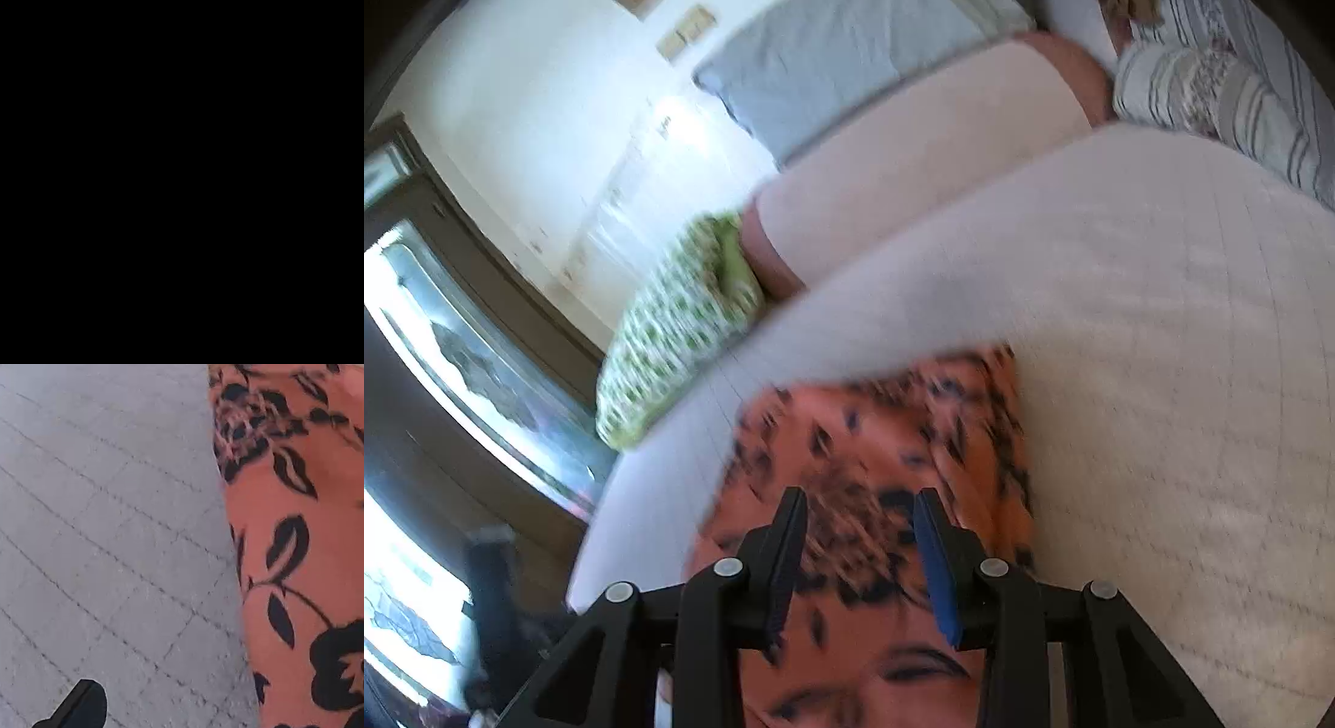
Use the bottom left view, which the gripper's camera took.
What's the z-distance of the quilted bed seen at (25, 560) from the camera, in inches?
8.2 in
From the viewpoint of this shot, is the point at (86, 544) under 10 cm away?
No
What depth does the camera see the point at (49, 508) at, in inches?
9.1 in
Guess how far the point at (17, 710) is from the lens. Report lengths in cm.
15.8 cm
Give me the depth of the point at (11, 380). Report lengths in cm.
35.9 cm
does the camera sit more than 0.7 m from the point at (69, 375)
No
